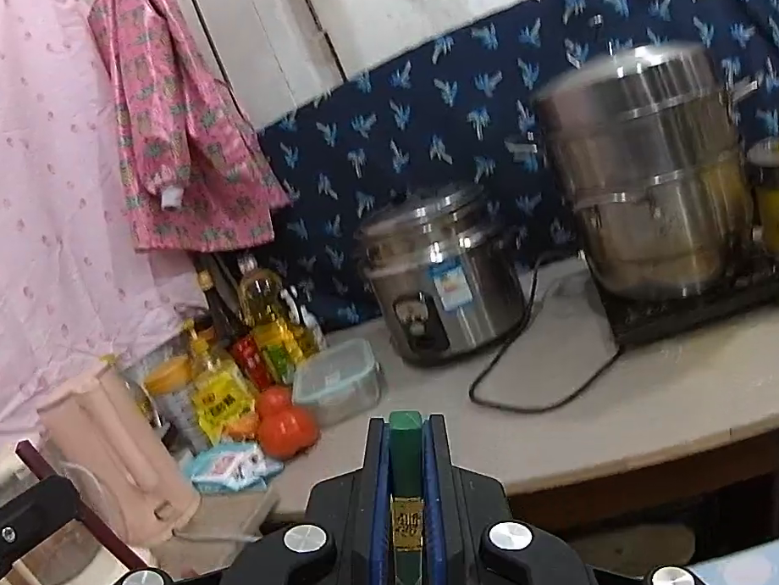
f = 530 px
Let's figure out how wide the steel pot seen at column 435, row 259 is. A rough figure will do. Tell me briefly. Somewhere near 23 centimetres.
